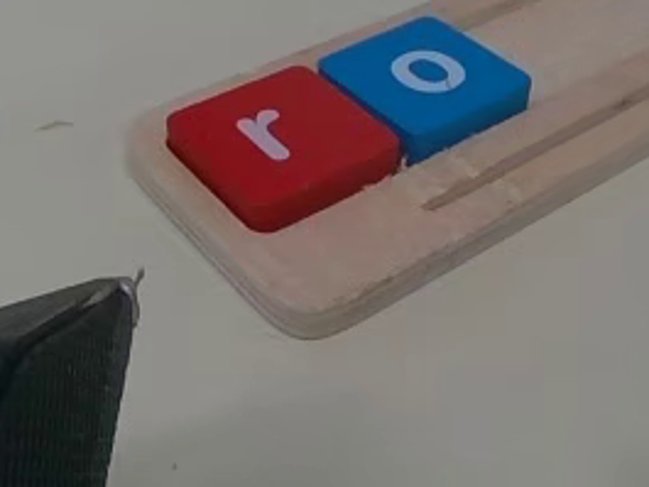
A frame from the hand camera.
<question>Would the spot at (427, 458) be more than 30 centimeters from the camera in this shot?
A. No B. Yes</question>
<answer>A.</answer>
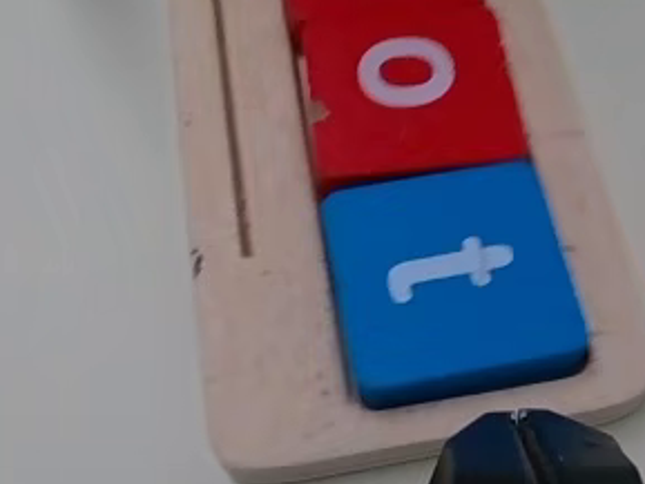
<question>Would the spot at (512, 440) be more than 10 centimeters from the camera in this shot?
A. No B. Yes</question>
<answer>A.</answer>
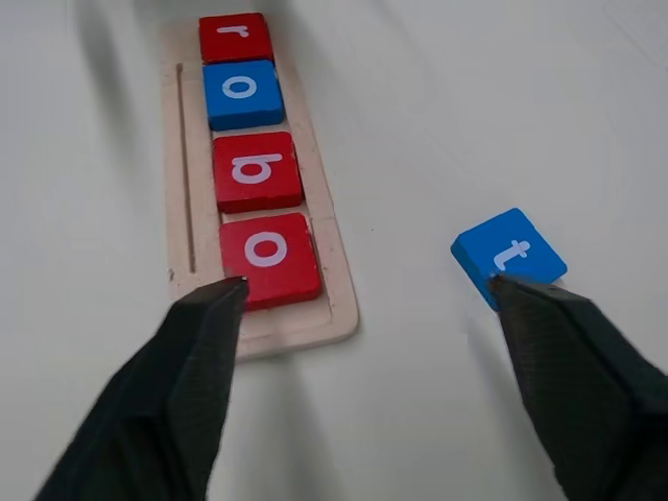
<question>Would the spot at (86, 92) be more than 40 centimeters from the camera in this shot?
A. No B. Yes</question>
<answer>A.</answer>
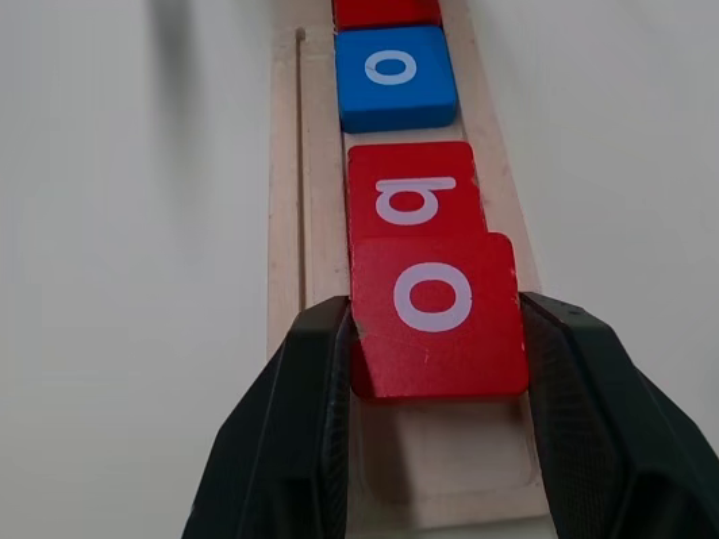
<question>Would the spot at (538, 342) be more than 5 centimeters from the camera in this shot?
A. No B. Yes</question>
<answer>B.</answer>
